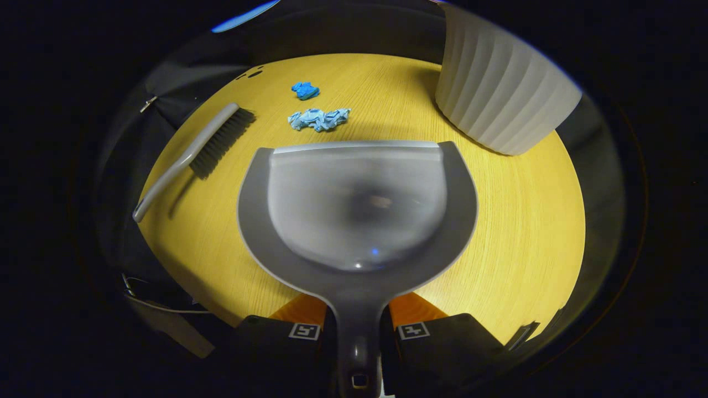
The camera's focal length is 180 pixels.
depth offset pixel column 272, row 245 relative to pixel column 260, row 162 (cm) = -2.2
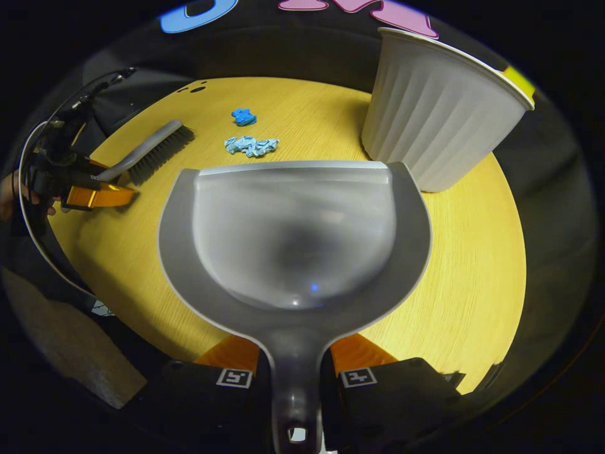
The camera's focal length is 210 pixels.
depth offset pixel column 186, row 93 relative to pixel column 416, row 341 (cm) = 28.8
